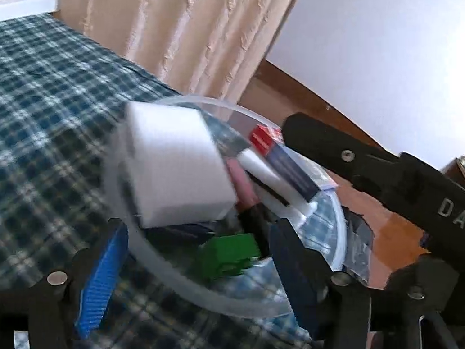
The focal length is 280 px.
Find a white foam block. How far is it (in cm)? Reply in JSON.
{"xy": [174, 164], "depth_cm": 17.0}
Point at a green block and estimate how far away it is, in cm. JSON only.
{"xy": [224, 255], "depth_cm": 17.0}
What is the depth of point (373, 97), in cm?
204.3
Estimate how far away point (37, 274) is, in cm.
14.1
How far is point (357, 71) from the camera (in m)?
2.033
